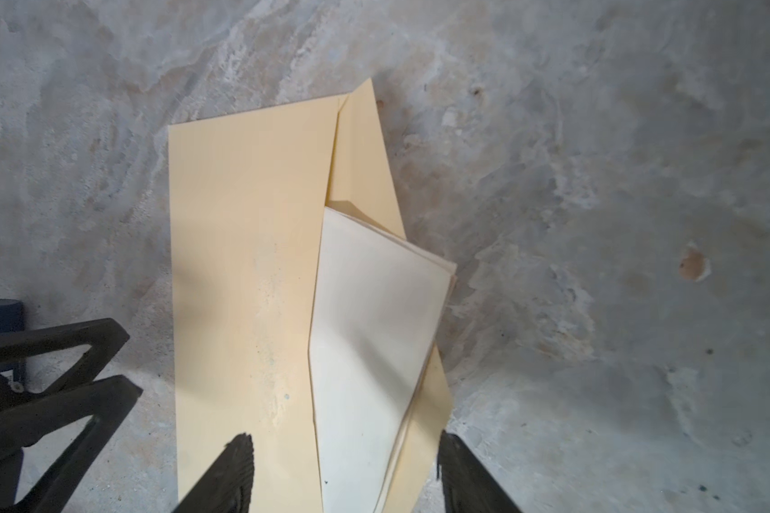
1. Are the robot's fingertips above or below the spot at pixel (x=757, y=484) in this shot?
Above.
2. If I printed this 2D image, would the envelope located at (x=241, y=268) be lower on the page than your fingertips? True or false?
False.
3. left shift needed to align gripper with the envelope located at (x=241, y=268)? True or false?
True.
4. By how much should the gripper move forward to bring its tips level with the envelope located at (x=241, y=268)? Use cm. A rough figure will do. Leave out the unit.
9
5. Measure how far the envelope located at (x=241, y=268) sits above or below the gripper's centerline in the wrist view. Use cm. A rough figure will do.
2 up
